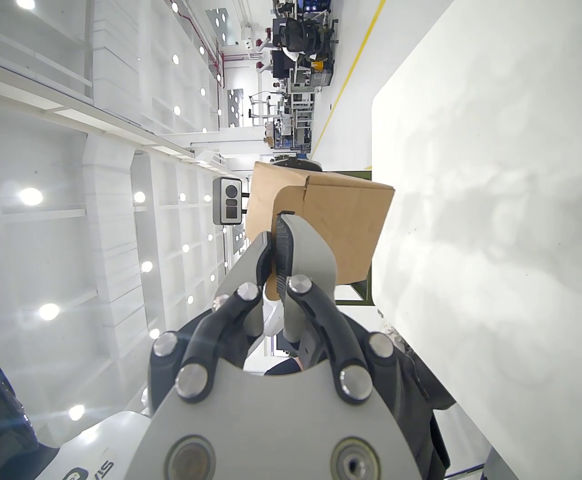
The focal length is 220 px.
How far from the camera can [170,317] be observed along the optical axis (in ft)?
15.02

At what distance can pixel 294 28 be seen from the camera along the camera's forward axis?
2423 millimetres

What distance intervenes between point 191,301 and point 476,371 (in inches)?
229.01

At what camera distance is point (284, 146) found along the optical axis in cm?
398.1

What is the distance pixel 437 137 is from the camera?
33.9 cm

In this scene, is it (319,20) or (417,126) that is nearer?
(417,126)

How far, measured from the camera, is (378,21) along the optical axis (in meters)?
1.50

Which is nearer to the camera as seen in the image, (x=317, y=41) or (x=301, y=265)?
(x=301, y=265)

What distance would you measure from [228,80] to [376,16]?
496.6cm

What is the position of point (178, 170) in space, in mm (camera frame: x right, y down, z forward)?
(-2492, -1344, 4832)

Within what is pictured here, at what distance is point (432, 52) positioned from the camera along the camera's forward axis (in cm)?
32.6

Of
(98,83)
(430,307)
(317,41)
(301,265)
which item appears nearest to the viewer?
(301,265)

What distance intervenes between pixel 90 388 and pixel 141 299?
1.55m

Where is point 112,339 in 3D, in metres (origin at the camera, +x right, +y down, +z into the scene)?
(-3.030, 1.902, 3.502)

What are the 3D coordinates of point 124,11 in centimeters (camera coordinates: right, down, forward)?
(-297.1, -394.1, 344.1)

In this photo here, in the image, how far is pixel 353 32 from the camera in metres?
1.97

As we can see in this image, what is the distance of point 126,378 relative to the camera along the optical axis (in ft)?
11.85

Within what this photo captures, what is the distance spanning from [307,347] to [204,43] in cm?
696.6

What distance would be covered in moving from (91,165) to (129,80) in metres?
1.73

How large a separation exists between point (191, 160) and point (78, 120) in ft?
6.23

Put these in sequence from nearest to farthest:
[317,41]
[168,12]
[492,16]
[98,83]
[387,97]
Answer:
[492,16]
[387,97]
[317,41]
[98,83]
[168,12]

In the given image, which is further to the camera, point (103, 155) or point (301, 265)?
point (103, 155)

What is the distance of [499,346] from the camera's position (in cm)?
24.1
